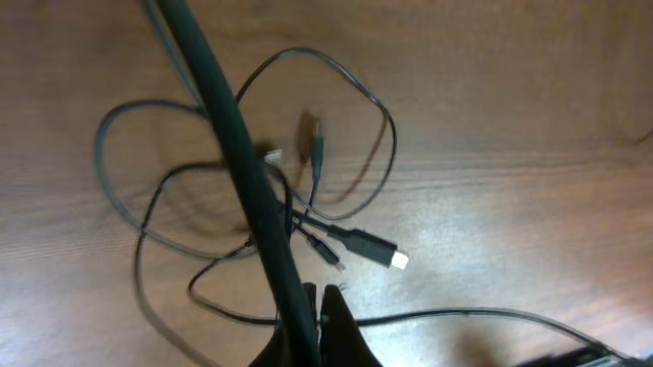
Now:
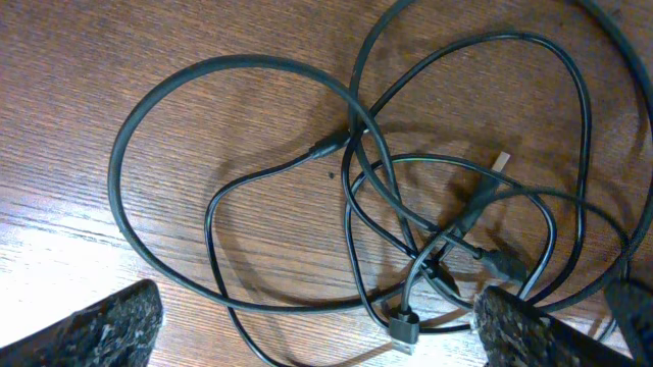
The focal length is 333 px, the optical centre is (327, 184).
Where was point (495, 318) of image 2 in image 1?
on the gripper
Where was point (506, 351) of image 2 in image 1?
on the gripper
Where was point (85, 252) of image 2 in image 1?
out of view
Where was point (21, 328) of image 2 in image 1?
out of view
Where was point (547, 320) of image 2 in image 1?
on the gripper
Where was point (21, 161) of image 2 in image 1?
out of view
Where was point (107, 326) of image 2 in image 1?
on the gripper
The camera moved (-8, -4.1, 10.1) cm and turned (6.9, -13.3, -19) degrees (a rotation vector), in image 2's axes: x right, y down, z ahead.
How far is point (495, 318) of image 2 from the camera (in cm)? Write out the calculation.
Same point in image 1: it moves with the camera, so can't triangulate
Estimated depth ≈ 8.8 cm
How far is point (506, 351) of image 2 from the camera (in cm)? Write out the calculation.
Same point in image 1: it moves with the camera, so can't triangulate
Estimated depth ≈ 8.3 cm
